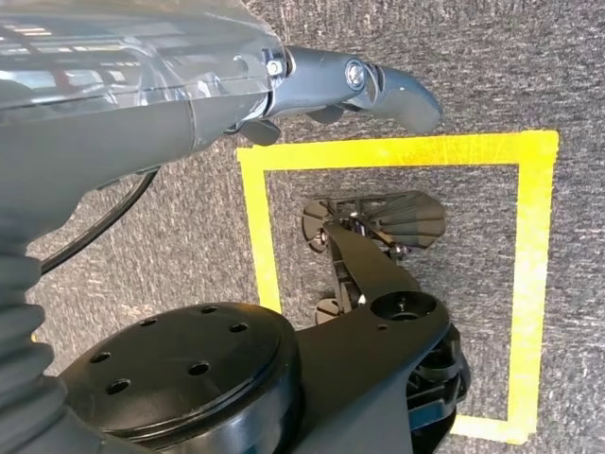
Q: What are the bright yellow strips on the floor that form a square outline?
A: Floor marking tape
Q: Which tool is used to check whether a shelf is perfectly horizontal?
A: A spirit level
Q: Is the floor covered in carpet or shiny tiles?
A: Carpet
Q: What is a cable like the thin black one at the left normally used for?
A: It is normally used to carry electrical power or signals.
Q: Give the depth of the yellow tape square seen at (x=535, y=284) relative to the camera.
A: 638 mm
